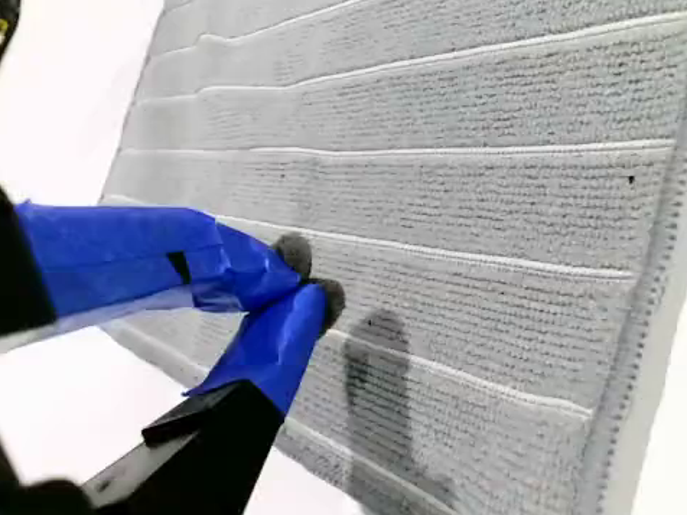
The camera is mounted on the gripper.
Q1. Give the 3D distance separating the towel at (452, 142) and the surface at (478, 352). Give it in mm.
A1. 49

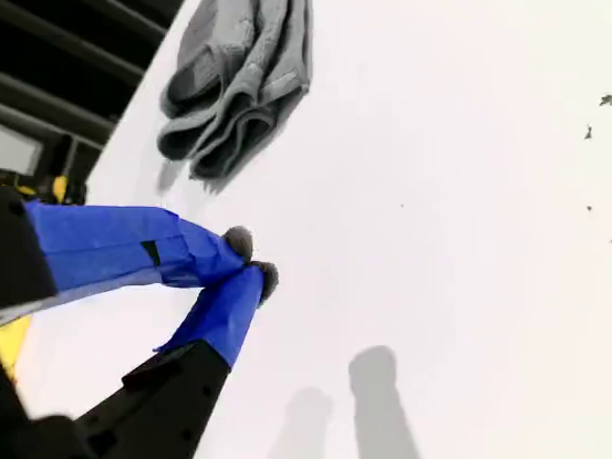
Q2. Give the 3D distance separating the surface at (569, 237) and the distant towel at (240, 55). Give it in mm.
A2. 257

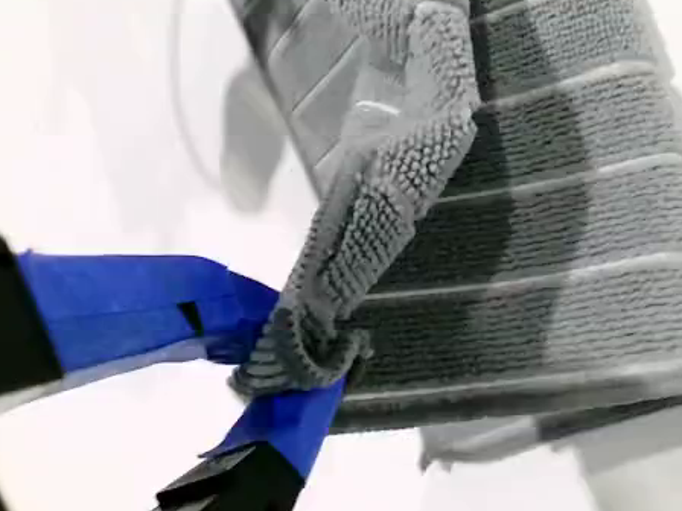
Q3. Give the 3D distance separating the surface at (127, 29) and the surface at (673, 408). Give it in mm.
A3. 349

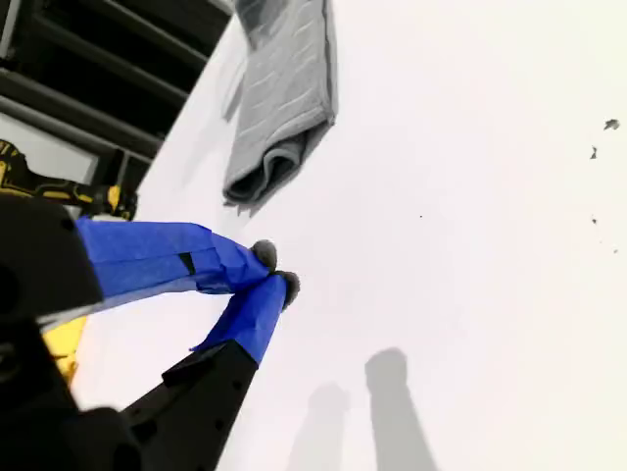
Q4. Give the 3D distance separating the surface at (612, 352) and the towel at (284, 99). Give it in mm.
A4. 284

